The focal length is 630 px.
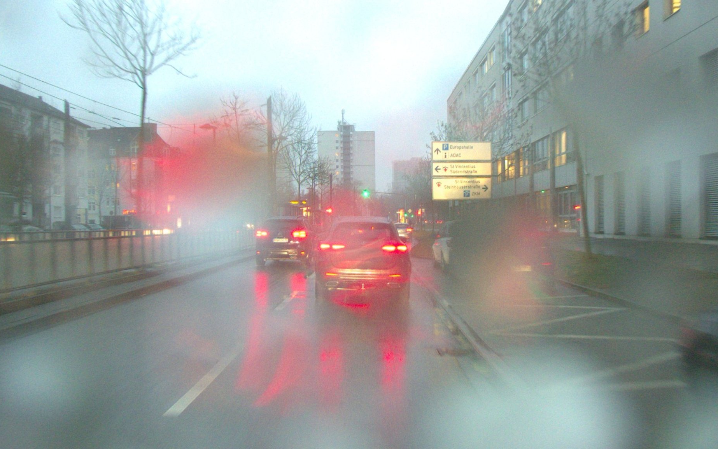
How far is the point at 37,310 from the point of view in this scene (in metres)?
9.59

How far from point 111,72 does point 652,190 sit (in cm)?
2214

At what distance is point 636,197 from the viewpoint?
94.3 ft

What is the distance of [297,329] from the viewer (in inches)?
440

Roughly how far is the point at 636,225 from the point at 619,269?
1580 centimetres

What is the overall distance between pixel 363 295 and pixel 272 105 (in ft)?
106

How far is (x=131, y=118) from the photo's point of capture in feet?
53.9

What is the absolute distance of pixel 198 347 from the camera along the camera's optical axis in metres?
7.91

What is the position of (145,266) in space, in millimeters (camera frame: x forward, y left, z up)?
(15206, 5142, -969)

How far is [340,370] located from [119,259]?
19.1ft

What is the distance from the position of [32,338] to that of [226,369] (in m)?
3.26

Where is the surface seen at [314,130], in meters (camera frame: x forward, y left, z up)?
(42.29, 2.99, 6.01)

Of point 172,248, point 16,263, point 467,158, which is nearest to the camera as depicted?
point 16,263

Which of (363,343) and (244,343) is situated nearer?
(244,343)

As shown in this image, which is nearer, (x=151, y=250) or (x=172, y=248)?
(x=151, y=250)

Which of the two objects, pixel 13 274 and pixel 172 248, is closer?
pixel 13 274

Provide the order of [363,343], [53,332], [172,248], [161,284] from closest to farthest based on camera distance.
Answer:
[53,332] → [363,343] → [161,284] → [172,248]

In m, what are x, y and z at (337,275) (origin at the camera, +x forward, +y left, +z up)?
(11.28, 0.39, -0.87)

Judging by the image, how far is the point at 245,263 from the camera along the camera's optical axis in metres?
20.3

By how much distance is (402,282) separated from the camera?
11326 millimetres

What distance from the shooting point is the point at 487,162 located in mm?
28263

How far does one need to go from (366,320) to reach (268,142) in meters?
26.7

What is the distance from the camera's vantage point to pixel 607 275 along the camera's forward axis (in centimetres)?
1375
